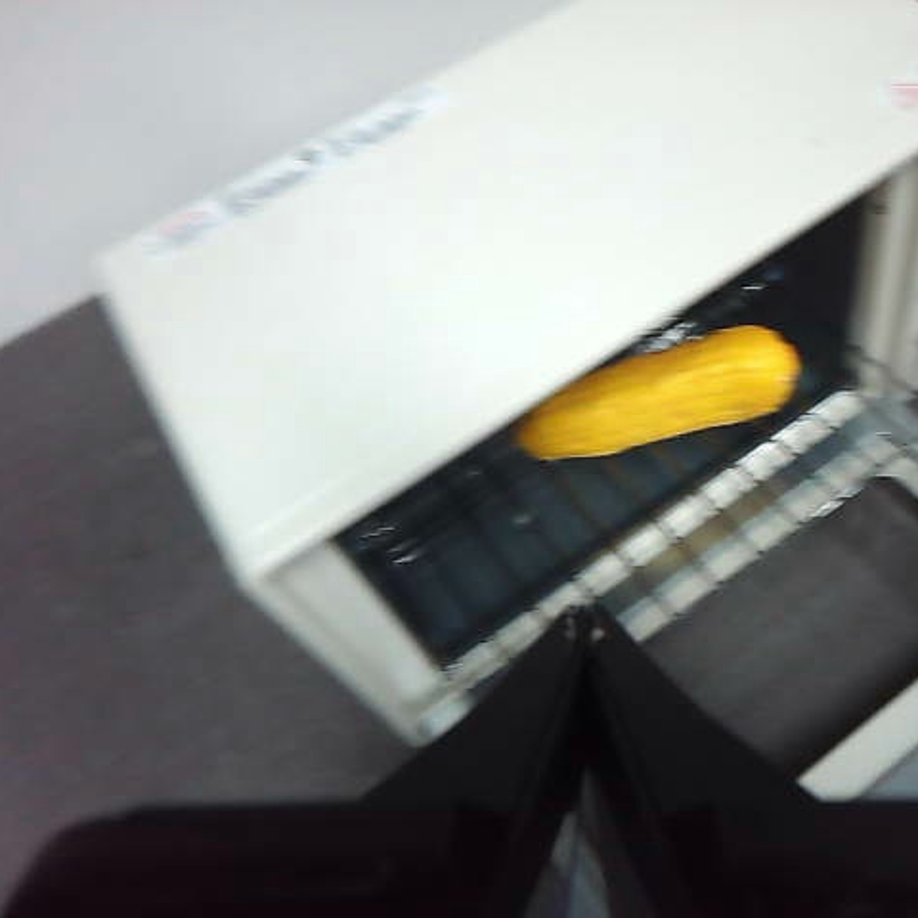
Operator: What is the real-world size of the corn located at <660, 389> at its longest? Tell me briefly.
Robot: 0.132 m, roughly.
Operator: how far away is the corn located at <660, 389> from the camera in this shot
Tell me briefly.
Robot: About 0.382 m.
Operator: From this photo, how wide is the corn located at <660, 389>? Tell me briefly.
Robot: roughly 0.039 m
